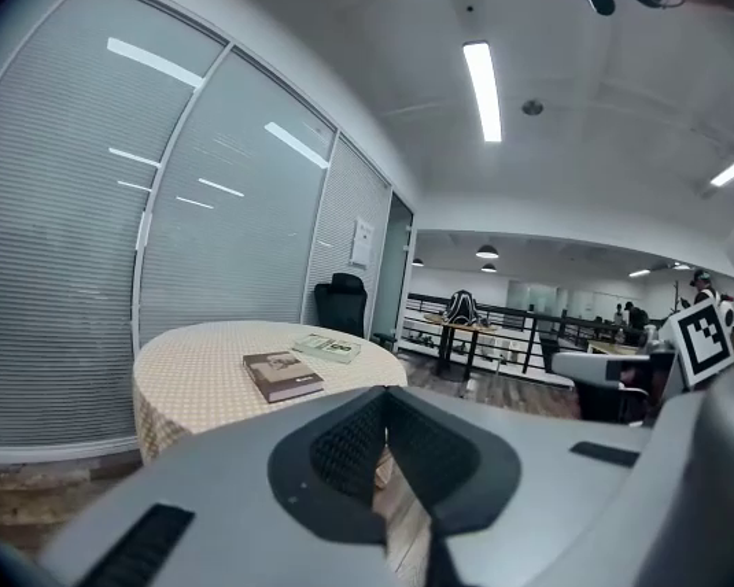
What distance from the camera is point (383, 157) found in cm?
219.0

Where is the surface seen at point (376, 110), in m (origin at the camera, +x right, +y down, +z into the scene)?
(0.087, -2.105, 1.912)

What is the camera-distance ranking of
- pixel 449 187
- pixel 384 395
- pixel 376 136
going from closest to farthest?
pixel 384 395 < pixel 376 136 < pixel 449 187

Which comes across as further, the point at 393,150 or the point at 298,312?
the point at 393,150

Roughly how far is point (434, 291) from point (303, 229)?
4270 millimetres

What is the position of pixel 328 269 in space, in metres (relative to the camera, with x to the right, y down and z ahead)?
(-0.335, -0.209, 1.790)

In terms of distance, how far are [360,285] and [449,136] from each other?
94.51 inches

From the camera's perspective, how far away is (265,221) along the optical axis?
122.5 cm

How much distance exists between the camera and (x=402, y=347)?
351.4cm

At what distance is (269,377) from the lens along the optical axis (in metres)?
0.505

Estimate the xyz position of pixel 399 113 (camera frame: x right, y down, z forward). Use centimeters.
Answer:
(36.4, -212.5, 195.3)

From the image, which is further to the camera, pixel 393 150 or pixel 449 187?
pixel 449 187

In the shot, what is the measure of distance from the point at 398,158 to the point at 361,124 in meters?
0.852

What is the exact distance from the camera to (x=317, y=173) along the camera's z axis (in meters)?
1.489

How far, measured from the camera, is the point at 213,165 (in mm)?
874

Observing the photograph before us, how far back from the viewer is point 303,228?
4.899 feet

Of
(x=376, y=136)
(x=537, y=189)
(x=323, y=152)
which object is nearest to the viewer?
(x=323, y=152)

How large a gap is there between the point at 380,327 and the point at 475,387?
1.523 m

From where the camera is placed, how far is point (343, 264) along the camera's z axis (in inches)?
76.53

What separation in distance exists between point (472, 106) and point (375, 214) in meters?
1.706

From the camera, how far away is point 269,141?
3.612ft

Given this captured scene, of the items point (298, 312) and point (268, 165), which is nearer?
point (268, 165)

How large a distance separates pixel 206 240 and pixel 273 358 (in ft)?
2.656
